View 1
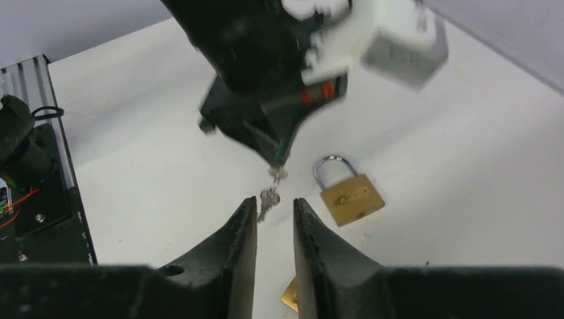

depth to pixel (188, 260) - 81 mm.
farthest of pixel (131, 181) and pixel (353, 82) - Pixel (353, 82).
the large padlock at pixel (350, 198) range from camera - 441 mm.
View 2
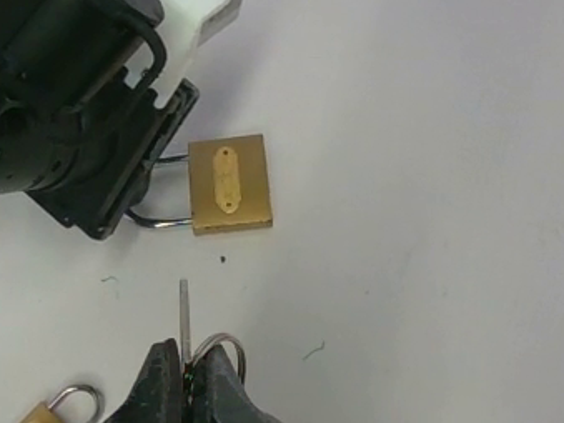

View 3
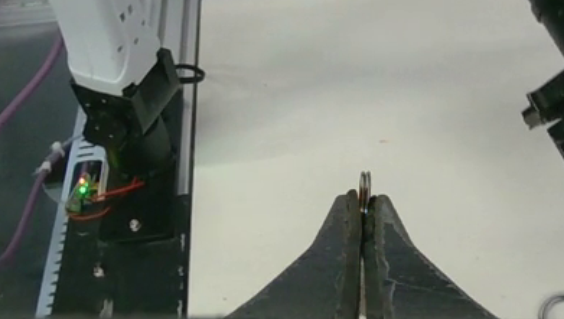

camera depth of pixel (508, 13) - 774 mm.
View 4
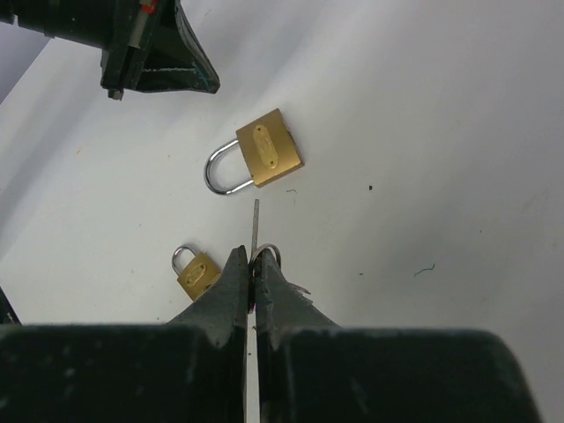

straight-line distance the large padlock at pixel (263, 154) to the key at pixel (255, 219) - 65 mm.
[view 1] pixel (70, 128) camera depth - 568 mm.
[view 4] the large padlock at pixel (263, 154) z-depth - 372 mm.
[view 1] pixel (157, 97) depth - 595 mm.
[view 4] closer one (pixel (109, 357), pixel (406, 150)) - Pixel (109, 357).
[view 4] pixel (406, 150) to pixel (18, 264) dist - 488 mm.
